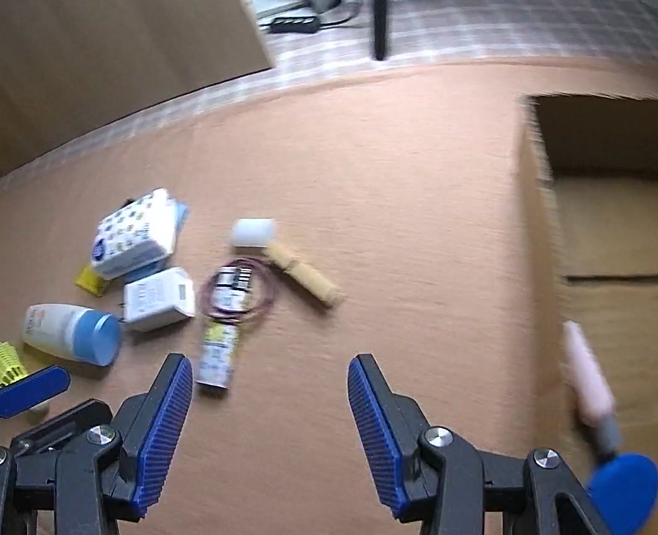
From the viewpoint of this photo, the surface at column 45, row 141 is 43.8 centimeters away.
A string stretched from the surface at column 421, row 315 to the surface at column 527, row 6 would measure 37.7 centimeters.
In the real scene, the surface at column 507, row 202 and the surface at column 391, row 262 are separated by 9.0 centimeters, point to point.
